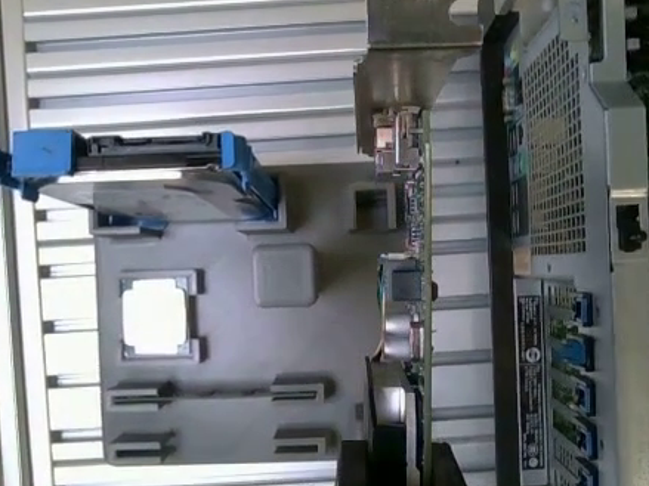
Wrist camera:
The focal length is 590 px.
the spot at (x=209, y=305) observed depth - 40.8 cm
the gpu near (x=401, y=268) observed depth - 16.9 cm
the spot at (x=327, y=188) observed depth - 40.9 cm
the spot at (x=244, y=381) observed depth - 40.5 cm
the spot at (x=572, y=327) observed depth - 27.5 cm
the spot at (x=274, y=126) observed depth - 42.0 cm
